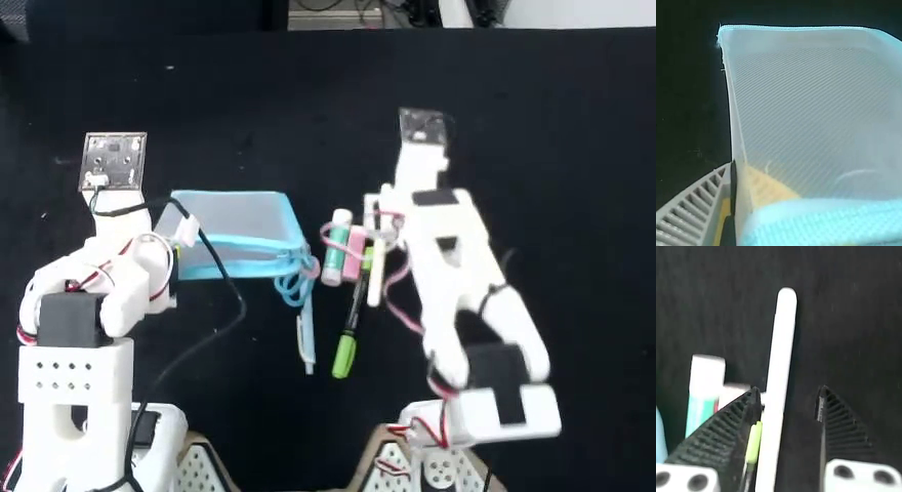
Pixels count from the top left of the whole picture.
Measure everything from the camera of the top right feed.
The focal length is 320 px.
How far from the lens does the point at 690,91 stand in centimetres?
28.5

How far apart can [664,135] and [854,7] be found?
0.210m

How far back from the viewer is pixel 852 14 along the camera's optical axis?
0.303m

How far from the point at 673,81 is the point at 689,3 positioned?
7.7 centimetres

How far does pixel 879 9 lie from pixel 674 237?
28.5 centimetres

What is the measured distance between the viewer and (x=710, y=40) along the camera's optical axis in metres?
0.292

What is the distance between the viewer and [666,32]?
0.296m

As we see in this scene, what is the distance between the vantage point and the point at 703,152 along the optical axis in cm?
27.4

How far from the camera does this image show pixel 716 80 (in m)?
0.284

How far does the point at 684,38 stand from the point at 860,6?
0.166 meters

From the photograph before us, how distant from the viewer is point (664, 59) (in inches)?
11.43

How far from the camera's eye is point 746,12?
0.987 feet

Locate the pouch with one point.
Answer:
(847, 133)

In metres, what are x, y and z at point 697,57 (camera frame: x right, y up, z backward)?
(-0.073, 0.059, -0.290)

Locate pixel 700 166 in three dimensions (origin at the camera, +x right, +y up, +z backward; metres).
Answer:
(-0.066, -0.037, -0.270)
